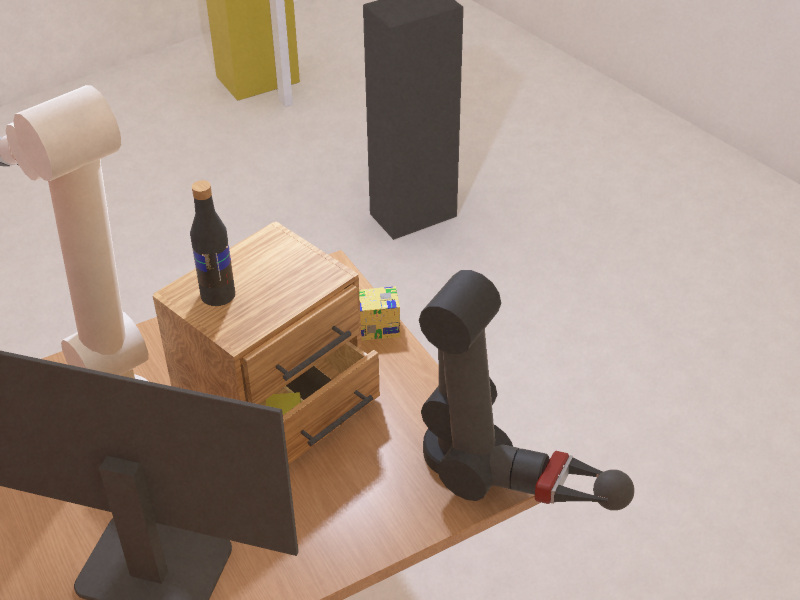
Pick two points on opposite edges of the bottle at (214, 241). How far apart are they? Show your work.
True span ≈ 5.6 cm
Opposite edges: (192, 245), (227, 240)
Apparent span = √((227 − 192)² + (245 − 240)²) = 35 px
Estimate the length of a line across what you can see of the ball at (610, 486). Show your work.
True span ≈ 6.5 cm
Opposite edges: (599, 475), (628, 504)
Apparent span = √((628 − 599)² + (504 − 475)²) = 41 px
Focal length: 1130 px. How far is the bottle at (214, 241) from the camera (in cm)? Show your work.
Distance = focal length × true span ÷ apparent span = 1130 × 5.6 ÷ 35 = 180.8 cm
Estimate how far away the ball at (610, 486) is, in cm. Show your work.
Distance = focal length × true span ÷ apparent span = 1130 × 6.5 ÷ 41 = 179.1 cm
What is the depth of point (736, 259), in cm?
370.7
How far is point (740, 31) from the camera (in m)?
3.934
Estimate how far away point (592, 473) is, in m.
1.900
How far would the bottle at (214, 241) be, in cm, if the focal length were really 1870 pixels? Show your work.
Distance = focal length × true span ÷ apparent span = 1870 × 5.6 ÷ 35 = 299.2 cm
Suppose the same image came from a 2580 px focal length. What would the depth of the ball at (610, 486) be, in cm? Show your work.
Distance = focal length × true span ÷ apparent span = 2580 × 6.5 ÷ 41 = 409.0 cm
